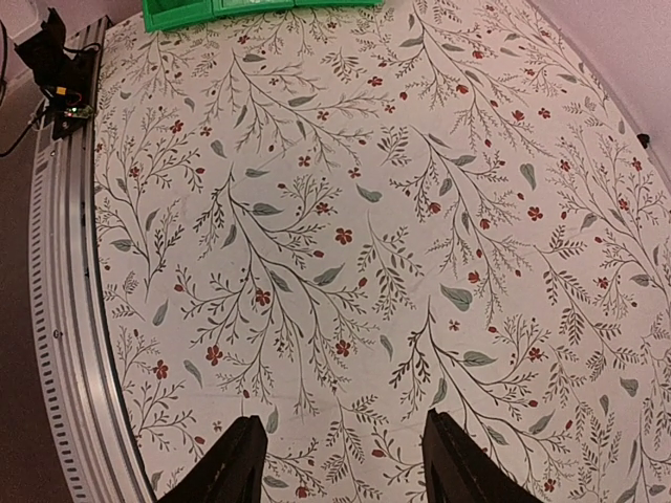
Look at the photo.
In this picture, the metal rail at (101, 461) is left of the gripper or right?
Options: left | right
left
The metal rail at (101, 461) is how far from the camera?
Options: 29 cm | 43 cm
29 cm
